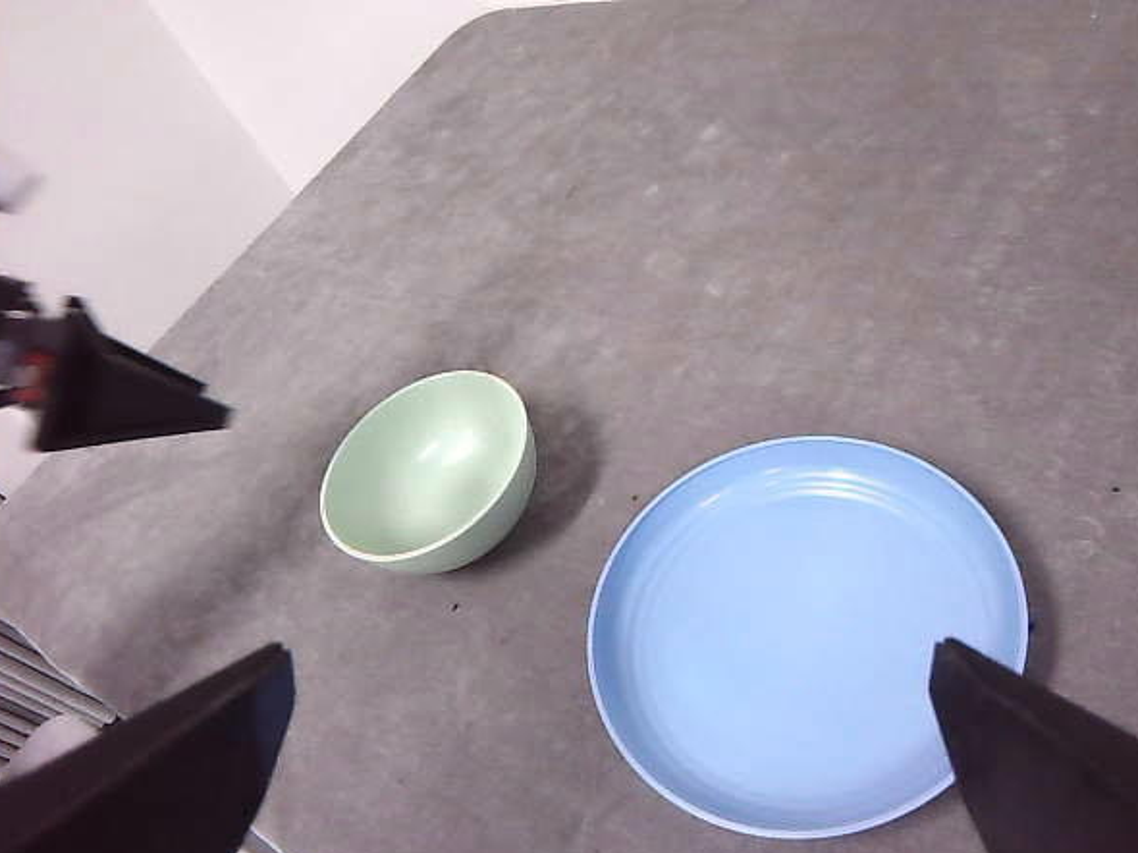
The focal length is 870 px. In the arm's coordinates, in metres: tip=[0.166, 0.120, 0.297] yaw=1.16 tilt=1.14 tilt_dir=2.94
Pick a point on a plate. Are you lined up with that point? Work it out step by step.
Plate: at (809, 630)
Spot straight below the gripper: below the picture
Gap right in the picture ≈ -0.013 m
Gap up in the picture ≈ 0.157 m
Picture right, in the arm's axes = (cos(yaw), sin(yaw)) = (cos(1.16), sin(1.16)) = (0.399, 0.917)
Picture up, in the arm's axes = (-sin(yaw), cos(yaw)) = (-0.917, 0.399)
Move = gap right * picture right + gap up * picture up = -0.013 * (0.399, 0.917) + 0.157 * (-0.917, 0.399) = (-0.149, 0.051) m
Target = tip + move = (0.166, 0.120) + (-0.149, 0.051) = (0.017, 0.171) m
Length of the move = sqrt((-0.149)^2 + 0.051^2) = 0.157 m
Lined up (within 0.02 m)? 0.157 >= 0.02, so no
